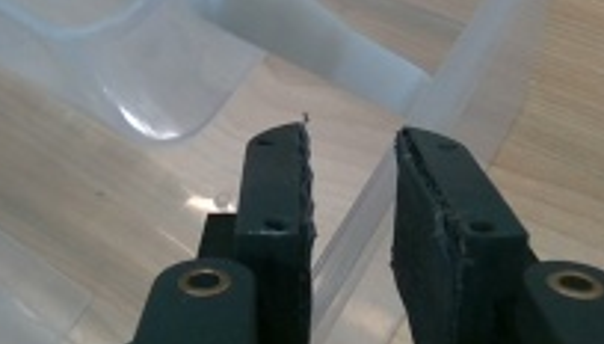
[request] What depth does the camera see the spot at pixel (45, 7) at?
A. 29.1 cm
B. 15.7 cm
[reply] A
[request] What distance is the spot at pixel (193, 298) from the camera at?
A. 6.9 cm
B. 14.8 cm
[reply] A
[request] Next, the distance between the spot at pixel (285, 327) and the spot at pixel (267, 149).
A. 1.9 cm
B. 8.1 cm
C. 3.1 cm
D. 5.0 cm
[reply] C
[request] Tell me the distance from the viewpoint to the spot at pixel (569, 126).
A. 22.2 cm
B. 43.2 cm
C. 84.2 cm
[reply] A
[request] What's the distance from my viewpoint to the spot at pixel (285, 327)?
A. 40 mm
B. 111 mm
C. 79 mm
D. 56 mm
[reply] C
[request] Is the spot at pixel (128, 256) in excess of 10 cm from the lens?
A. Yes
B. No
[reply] A
